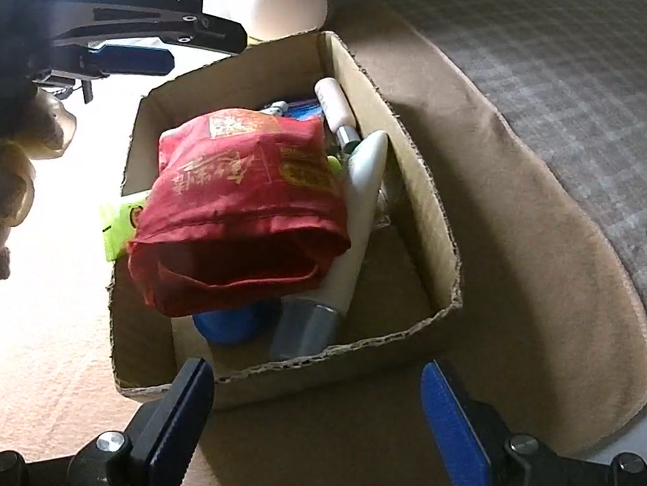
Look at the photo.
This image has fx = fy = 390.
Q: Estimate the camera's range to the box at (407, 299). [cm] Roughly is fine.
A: approx. 21 cm
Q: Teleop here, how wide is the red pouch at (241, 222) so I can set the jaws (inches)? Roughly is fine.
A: approx. 4 in
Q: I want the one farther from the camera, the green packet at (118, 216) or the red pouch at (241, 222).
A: the green packet
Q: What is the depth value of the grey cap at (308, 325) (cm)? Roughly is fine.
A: approx. 18 cm
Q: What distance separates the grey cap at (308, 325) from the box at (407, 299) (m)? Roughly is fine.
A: approx. 0.07 m
